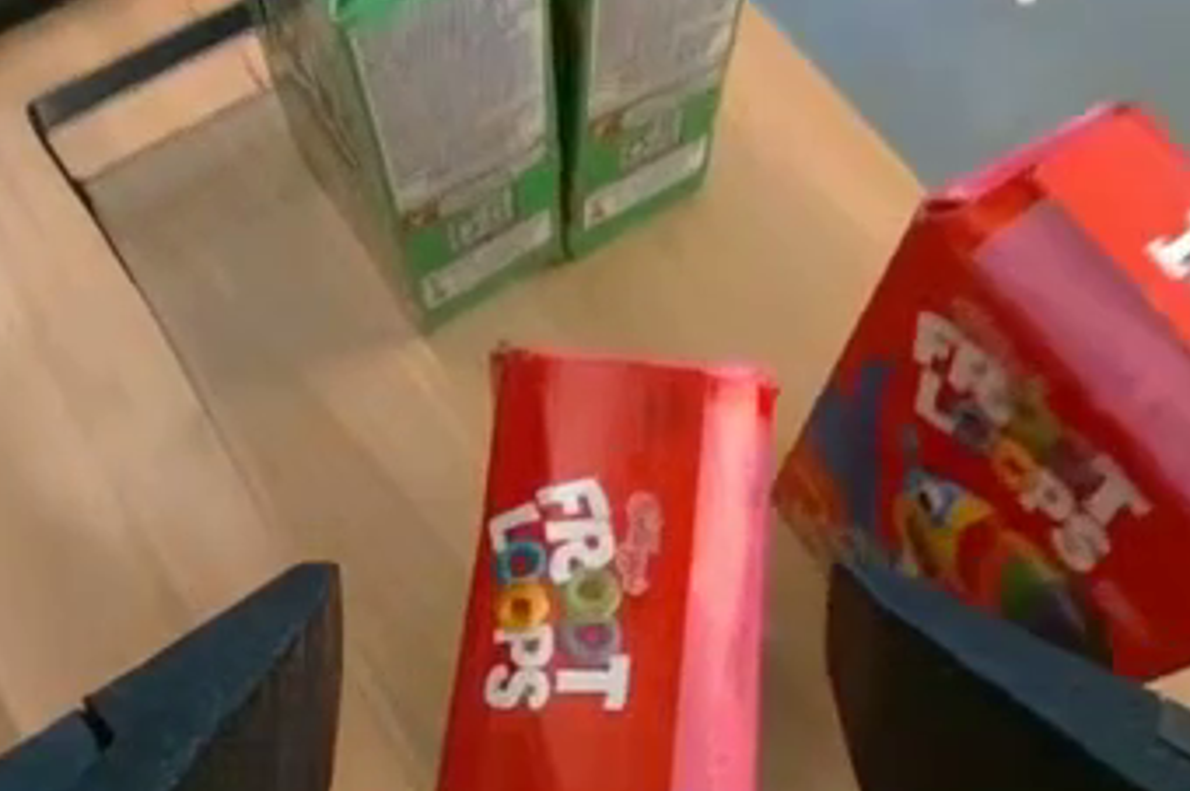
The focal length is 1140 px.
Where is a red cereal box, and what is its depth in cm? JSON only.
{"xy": [596, 771], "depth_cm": 12.9}
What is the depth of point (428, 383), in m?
0.29
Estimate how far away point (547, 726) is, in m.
0.13
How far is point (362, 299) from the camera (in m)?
0.30
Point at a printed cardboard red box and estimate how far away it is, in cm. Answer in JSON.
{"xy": [1125, 439], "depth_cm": 15.3}
